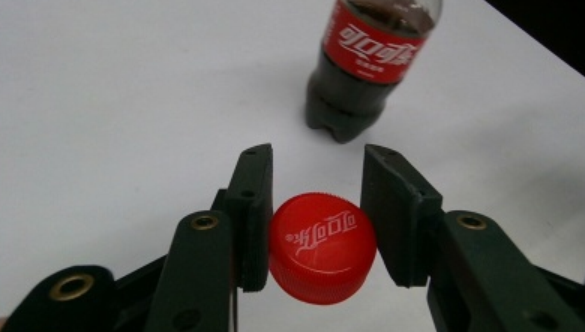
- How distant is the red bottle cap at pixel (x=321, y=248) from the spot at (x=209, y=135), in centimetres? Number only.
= 16.3
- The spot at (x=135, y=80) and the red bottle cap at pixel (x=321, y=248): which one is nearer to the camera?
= red bottle cap at pixel (x=321, y=248)
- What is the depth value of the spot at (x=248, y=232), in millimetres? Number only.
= 80
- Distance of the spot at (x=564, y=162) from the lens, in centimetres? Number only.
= 30.4
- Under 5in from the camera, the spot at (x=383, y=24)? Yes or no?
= No
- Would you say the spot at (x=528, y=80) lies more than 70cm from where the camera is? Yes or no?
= No
